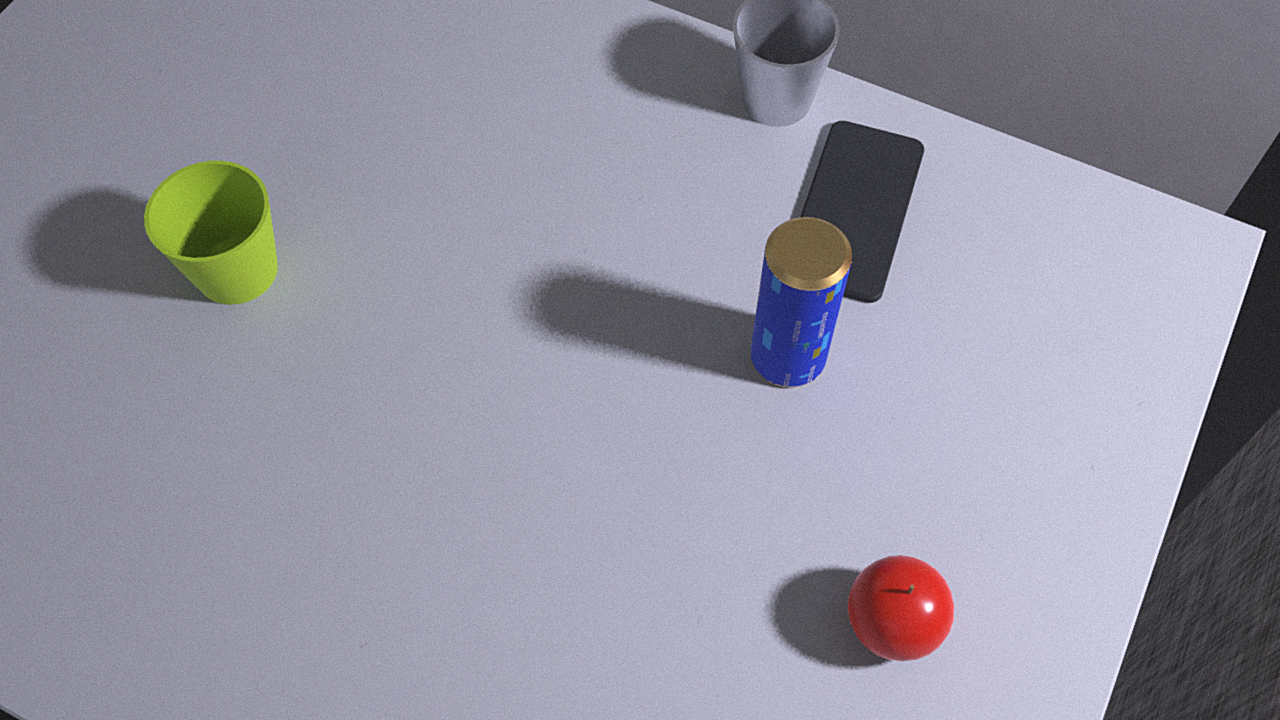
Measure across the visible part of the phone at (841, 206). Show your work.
True span ≈ 7.2 cm
Opposite edges: (807, 196), (902, 224)
Span in the image = √((902 − 807)² + (224 − 196)²) = 99 px
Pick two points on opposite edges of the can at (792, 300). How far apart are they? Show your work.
True span ≈ 5.0 cm
Opposite edges: (759, 292), (838, 312)
Span in the image = √((838 − 759)² + (312 − 292)²) = 81 px
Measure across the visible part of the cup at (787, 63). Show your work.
True span ≈ 6.5 cm
Opposite edges: (737, 63), (827, 63)
Span in the image = 827 − 737 = 90 px
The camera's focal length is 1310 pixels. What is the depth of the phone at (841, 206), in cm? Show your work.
Distance = focal length × true span ÷ span in the image = 1310 × 7.2 ÷ 99 = 95.3 cm
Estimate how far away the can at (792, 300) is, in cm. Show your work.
Distance = focal length × true span ÷ span in the image = 1310 × 5.0 ÷ 81 = 80.9 cm
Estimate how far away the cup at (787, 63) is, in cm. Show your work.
Distance = focal length × true span ÷ span in the image = 1310 × 6.5 ÷ 90 = 94.6 cm
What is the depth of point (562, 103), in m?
1.02
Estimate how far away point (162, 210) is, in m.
0.90
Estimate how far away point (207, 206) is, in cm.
92.6
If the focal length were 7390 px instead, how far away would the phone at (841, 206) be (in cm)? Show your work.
Distance = focal length × true span ÷ span in the image = 7390 × 7.2 ÷ 99 = 537.5 cm
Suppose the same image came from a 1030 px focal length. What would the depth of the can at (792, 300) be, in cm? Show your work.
Distance = focal length × true span ÷ span in the image = 1030 × 5.0 ÷ 81 = 63.6 cm
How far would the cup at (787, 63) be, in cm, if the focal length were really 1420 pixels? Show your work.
Distance = focal length × true span ÷ span in the image = 1420 × 6.5 ÷ 90 = 102.6 cm
